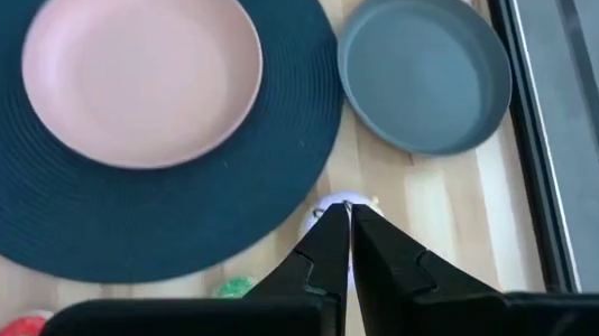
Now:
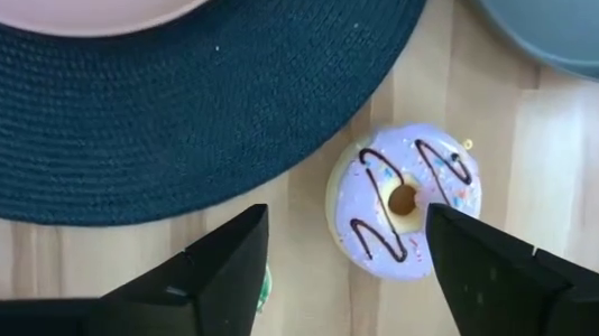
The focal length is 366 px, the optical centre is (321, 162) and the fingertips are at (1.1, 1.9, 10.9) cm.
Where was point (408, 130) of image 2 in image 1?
[339, 195]
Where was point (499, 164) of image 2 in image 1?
[399, 210]
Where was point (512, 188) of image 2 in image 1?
[410, 224]
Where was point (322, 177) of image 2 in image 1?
[294, 231]
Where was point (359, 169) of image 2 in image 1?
[314, 220]
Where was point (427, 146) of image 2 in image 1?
[350, 202]
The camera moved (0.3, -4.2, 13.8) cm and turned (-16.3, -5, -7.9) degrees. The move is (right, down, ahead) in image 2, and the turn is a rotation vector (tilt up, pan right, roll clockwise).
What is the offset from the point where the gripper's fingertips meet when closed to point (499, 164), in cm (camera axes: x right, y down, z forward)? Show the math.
Same point in image 1: (399, 210)
Lens distortion: small
Without the rotation = (399, 210) rotated by (16.3, 5, 7.9) degrees = (433, 118)
Parallax in x = 433 - 499 = -66 px
Pixels from centre = 433 - 321 = 112 px
Depth = (focal length × move right - pixels from centre × move ahead) / parallax = (366 × 0.3 - 112 × 13.8) / (-66) = (109.8 - 1545.6) / (-66) = -1435.8 / (-66) = 21.8 cm
Right of the camera = (x - centre x) × depth / focal length = (499 - 321) × 21.8 / 366 = 10.6 cm
Down from the camera = (y - centre y) × depth / focal length = (164 - 162) × 21.8 / 366 = 0.1 cm
From the fingertips = (right, down, depth) - fingertips = (10.6, 0.1, 21.8) - (1.1, 1.9, 10.9) = (9.5, -1.8, 10.9) cm
Between the fingers? no
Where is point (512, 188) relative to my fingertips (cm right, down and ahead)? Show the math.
Same point in image 1: (410, 224)
Lens distortion: small
Without the rotation = (410, 224) rotated by (16.3, 5, 7.9) degrees = (441, 134)
Parallax in x = 441 - 512 = -71 px
Pixels from centre = 441 - 321 = 120 px
Depth = (focal length × move right - pixels from centre × move ahead) / parallax = (366 × 0.3 - 120 × 13.8) / (-71) = (109.8 - 1656) / (-71) = -1546.2 / (-71) = 21.8 cm
Right of the camera = (x - centre x) × depth / focal length = (512 - 321) × 21.8 / 366 = 11.4 cm
Down from the camera = (y - centre y) × depth / focal length = (188 - 162) × 21.8 / 366 = 1.5 cm
From the fingertips = (right, down, depth) - fingertips = (11.4, 1.5, 21.8) - (1.1, 1.9, 10.9) = (10.3, -0.4, 10.9) cm
Between the fingers? no
